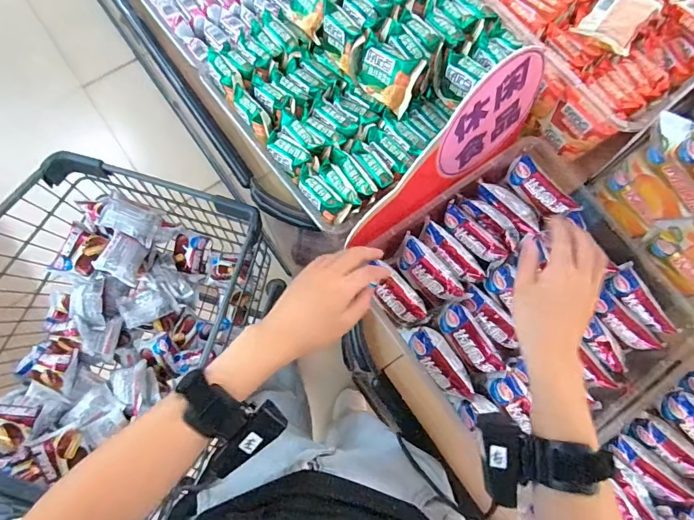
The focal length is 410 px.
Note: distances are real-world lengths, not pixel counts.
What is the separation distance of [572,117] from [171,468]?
1.719ft

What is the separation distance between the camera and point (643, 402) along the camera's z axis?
448 mm

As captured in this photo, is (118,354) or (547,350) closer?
(547,350)

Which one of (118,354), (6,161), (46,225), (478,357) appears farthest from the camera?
(6,161)

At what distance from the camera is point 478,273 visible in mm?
477

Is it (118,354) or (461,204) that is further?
(118,354)

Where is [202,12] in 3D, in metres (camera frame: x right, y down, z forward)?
(-0.207, -0.355, 0.587)

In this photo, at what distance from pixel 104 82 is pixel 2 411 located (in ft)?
4.327

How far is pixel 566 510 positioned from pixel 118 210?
0.771 metres

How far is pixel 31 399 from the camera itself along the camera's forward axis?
65.7 centimetres

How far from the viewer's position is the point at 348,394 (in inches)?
49.09

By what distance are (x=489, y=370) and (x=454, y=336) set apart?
0.169ft

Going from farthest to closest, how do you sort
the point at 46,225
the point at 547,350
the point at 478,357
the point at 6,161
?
the point at 6,161, the point at 46,225, the point at 478,357, the point at 547,350

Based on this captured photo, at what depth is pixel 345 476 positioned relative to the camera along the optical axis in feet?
1.290

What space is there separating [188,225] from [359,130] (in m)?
0.474

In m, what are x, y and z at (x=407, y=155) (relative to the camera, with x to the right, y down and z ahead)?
(0.069, -0.119, 0.463)

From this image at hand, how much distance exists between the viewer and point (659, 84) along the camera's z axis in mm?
463

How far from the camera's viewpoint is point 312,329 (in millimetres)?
380

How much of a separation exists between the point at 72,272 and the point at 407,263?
623mm

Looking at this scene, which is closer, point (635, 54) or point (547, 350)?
point (547, 350)

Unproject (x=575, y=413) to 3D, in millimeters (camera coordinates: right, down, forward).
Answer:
(186, 126, 334)

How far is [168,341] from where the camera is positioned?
777 millimetres

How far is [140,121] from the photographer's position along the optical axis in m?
1.671
